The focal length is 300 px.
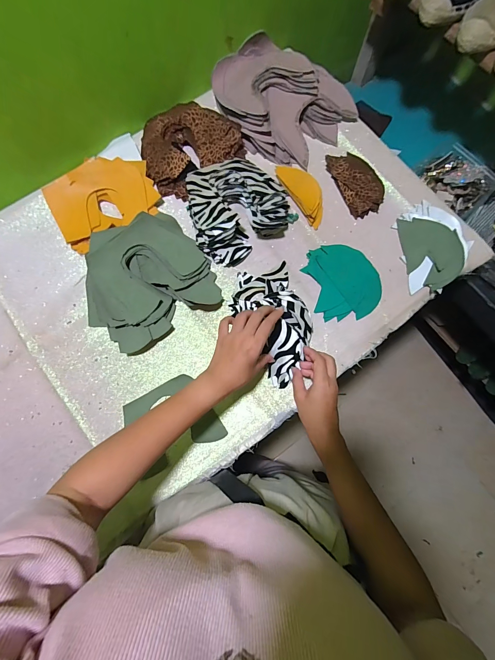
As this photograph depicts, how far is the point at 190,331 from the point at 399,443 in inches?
40.68

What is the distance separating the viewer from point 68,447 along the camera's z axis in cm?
47.4

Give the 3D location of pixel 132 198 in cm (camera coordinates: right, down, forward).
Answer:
(-21.4, -24.4, 55.7)

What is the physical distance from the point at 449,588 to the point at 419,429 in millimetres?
524

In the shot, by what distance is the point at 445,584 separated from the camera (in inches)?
40.98

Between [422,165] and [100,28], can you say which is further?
[422,165]

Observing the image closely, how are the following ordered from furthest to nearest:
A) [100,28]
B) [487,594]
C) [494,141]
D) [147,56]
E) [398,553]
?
[487,594]
[494,141]
[147,56]
[100,28]
[398,553]

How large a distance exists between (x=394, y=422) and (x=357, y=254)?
2.940ft

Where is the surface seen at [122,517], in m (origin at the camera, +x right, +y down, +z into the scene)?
(-0.185, 0.277, 0.442)

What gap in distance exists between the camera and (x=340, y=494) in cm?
37.3

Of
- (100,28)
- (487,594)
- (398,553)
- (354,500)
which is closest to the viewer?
(398,553)

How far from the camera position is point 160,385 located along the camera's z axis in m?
0.500

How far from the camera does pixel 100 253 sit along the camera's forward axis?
1.606ft

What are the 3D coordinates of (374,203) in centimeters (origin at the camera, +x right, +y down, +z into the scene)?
(24.0, -23.8, 56.6)

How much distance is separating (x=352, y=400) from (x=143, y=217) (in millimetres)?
1030

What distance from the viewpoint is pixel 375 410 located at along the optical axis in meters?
1.190

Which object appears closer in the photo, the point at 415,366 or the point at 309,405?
the point at 309,405

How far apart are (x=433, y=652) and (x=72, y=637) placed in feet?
0.859

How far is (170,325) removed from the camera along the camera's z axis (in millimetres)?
510

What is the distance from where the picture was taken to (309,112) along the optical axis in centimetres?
60.3

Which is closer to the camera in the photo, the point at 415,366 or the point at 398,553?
the point at 398,553

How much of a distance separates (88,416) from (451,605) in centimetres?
136.5

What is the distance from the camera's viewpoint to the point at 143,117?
0.588m
